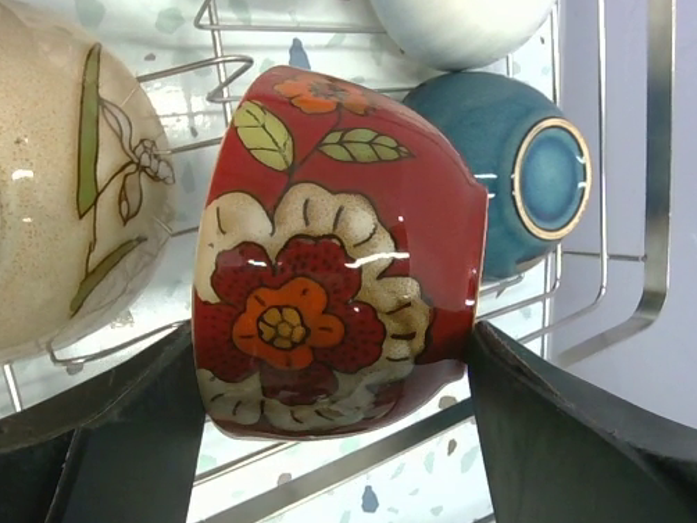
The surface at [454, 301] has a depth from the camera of 5.3 inches.
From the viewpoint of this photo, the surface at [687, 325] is 15.5 inches away.
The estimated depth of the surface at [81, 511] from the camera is 3.0 inches.
